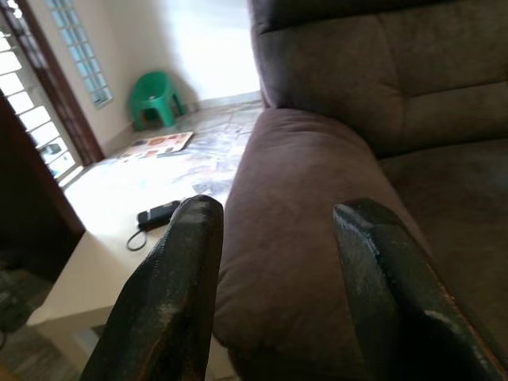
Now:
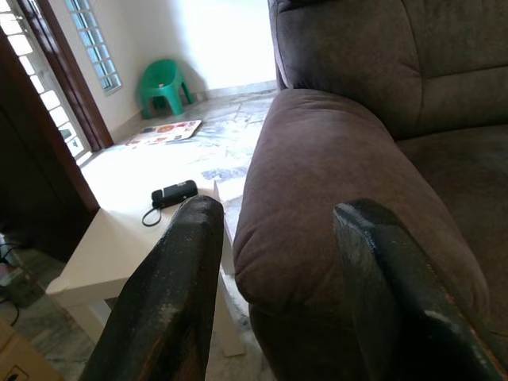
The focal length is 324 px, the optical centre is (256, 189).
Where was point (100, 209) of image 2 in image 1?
[86, 231]
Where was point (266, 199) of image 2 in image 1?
[239, 237]
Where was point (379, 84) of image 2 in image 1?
[361, 104]
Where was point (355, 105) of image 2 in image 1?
[337, 125]
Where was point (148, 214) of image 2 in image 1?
[134, 238]
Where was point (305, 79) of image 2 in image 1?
[287, 99]
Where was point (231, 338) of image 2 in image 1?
[220, 361]
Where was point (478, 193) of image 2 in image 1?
[457, 217]
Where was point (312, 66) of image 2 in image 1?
[294, 86]
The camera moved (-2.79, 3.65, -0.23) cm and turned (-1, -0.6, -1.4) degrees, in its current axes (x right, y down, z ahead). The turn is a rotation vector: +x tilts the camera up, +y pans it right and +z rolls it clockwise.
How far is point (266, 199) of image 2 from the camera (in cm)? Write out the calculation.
In image 1: (239, 237)
Lens distortion: small
Corrected for the turn = (239, 237) rotated by (1, 0.6, 1.4) degrees = (241, 231)
Parallax in y = 231 - 199 = 32 px
Pixels from centre = 231 - 189 = 42 px
Depth = (focal length × move down - pixels from centre × move ahead) / parallax = (324 × 3.65 - 42 × (-0.23)) / 32 = (1182.6 - (-9.66)) / 32 = 1192.26 / 32 = 37.3 cm
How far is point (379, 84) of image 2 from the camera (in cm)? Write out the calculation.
In image 1: (361, 104)
Lens distortion: small
Corrected for the turn = (361, 104) rotated by (1, 0.6, 1.4) degrees = (367, 100)
Parallax in y = 100 - 84 = 16 px
Pixels from centre = 100 - 189 = -89 px
Depth = (focal length × move down - pixels from centre × move ahead) / parallax = (324 × 3.65 - (-89) × (-0.23)) / 16 = (1182.6 - 20.47) / 16 = 1162.13 / 16 = 72.6 cm
